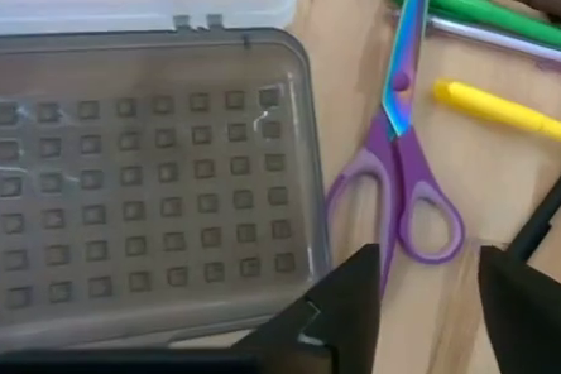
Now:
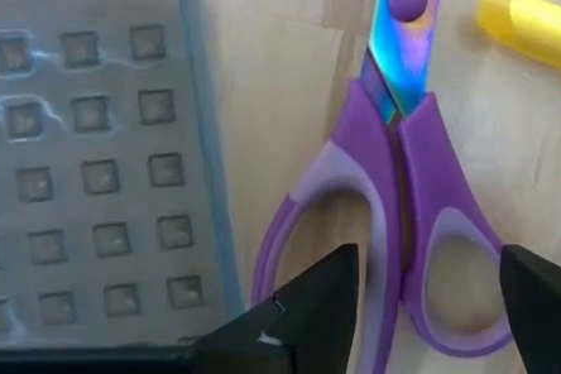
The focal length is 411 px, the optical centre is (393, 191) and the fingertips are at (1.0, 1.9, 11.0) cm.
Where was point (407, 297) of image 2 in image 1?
[400, 230]
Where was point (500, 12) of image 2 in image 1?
[444, 89]
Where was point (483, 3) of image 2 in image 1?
[436, 84]
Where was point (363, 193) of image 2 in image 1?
[378, 173]
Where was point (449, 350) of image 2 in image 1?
[423, 260]
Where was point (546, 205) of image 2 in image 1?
[472, 183]
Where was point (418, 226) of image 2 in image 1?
[406, 190]
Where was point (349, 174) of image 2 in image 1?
[372, 164]
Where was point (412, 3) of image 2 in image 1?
[402, 82]
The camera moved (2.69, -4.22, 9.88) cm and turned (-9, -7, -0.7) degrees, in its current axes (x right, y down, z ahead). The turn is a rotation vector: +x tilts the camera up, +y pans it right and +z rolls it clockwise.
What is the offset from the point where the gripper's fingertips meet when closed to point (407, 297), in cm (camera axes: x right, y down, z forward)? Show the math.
In image 1: (400, 230)
Lens distortion: small
With the camera's turn undone = (400, 230) rotated by (9, 7, 0.7) degrees = (451, 166)
Shift in y = 166 − 297 = -131 px
Pixels from centre = 166 − 191 = -25 px
Depth = (focal length × move down − pixels from centre × move ahead) ÷ shift = (411 × (-4.22) − (-25) × 9.88) ÷ (-131) = (-1734.42 − (-247)) ÷ (-131) = -1487.42 ÷ (-131) = 11.4 cm
Right of the camera = (x − centre x) × depth ÷ focal length = (407 − 393) × 11.4 ÷ 411 = 0.4 cm
Down from the camera = (y − centre y) × depth ÷ focal length = (297 − 191) × 11.4 ÷ 411 = 2.9 cm
From the fingertips = (right, down, depth) − fingertips = (0.4, 2.9, 11.4) − (1.0, 1.9, 11.0) = (-0.6, 1.0, 0.4) cm
Between the fingers? maybe
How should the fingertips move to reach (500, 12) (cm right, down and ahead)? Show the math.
In image 1: (444, 89)
Lens distortion: small
With the camera's turn undone = (444, 89) rotated by (9, 7, 0.7) degrees = (502, 15)
Shift in y = 15 − 12 = 3 px, too small to triangulate
Depth ≈ 10.3 cm
Right of the camera = (x − centre x) × depth ÷ focal length = (500 − 393) × 10.3 ÷ 411 = 2.7 cm
Down from the camera = (y − centre y) × depth ÷ focal length = (12 − 191) × 10.3 ÷ 411 = -4.5 cm
From the fingertips = (right, down, depth) − fingertips = (2.7, -4.5, 10.3) − (1.0, 1.9, 11.0) = (1.7, -6.4, -0.7) cm
Between the fingers? no
